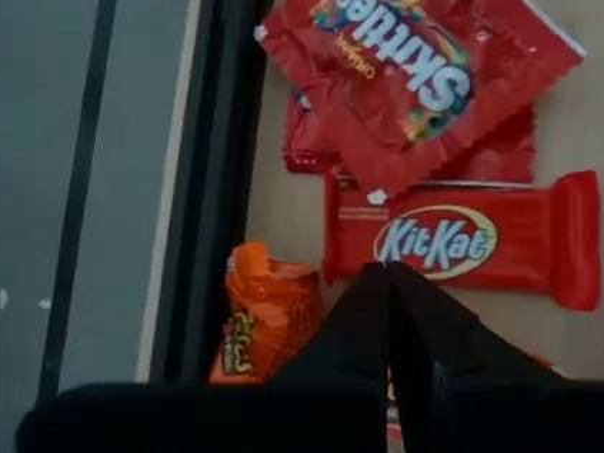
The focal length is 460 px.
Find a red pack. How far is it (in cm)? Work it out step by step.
Position in the image: (486, 237)
Opposite edges: (326, 240), (599, 240)
Apparent span = 599 − 326 = 273 px
Actual span ≈ 7.8 cm
Distance = focal length × actual span / apparent span = 460 × 7.8 / 273 = 13.1 cm
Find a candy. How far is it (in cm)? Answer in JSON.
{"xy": [499, 157], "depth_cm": 14.1}
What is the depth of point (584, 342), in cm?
13.0
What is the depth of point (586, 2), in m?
0.141
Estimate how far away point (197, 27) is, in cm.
16.8
